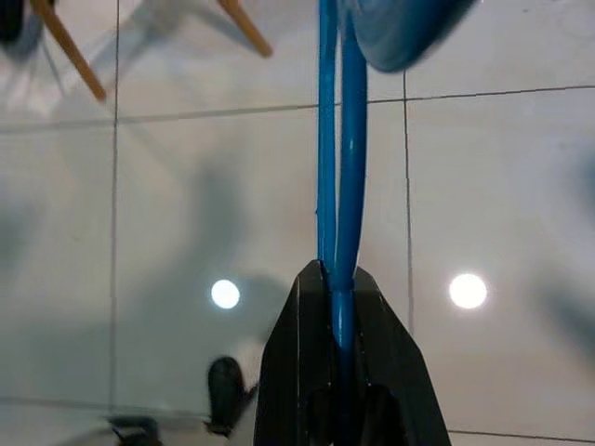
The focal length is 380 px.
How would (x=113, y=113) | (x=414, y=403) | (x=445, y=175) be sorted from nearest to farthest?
(x=414, y=403), (x=445, y=175), (x=113, y=113)

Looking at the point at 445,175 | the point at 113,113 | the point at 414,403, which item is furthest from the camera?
the point at 113,113

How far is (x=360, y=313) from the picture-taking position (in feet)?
0.252

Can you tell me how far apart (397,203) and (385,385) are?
1.980ft

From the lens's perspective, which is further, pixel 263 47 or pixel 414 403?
pixel 263 47

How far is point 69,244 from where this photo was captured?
82.0 centimetres

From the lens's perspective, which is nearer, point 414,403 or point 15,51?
point 414,403

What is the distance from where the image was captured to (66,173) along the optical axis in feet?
2.724

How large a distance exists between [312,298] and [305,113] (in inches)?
26.00

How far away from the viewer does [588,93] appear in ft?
2.011

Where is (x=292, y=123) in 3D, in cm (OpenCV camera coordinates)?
(-0.9, -18.2, 70.9)

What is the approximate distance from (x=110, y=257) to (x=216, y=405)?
37.7 centimetres

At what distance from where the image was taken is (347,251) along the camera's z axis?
0.250ft

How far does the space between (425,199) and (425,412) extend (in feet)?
2.006

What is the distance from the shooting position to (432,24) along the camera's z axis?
0.053 meters

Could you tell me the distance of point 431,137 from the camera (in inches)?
25.14

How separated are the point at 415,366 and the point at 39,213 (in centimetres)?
98.1

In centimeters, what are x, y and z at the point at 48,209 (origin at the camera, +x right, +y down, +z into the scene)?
(-55.9, -2.1, 83.7)

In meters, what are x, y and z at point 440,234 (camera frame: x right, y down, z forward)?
(0.243, 0.026, 0.634)

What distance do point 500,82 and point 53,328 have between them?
1018 mm

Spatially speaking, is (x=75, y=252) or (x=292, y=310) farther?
(x=75, y=252)

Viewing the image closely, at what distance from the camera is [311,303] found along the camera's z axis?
3.19 inches

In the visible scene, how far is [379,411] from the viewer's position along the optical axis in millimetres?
66
